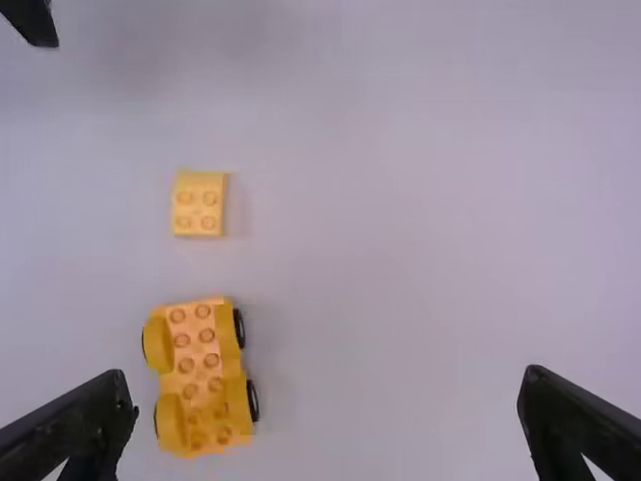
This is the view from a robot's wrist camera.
<question>Kindly provide the distance between the surface at (111, 128) and the surface at (284, 242). Roughly is fine. Spell it out.</question>
<answer>six inches</answer>
<question>Measure the surface at (452, 116) to the surface at (199, 457), straight line. Roughly is fine. Spell it out.</question>
<answer>twelve inches</answer>
<question>how far away is the surface at (284, 242) from the camera in this shot
Roughly is fine. Spell it out.</question>
<answer>eleven inches</answer>
<question>am i right that the surface at (89, 451) is further from camera than the surface at (199, 457)</question>
<answer>no</answer>
<question>does the surface at (448, 181) exceed 29 inches in distance from the camera</question>
<answer>no</answer>
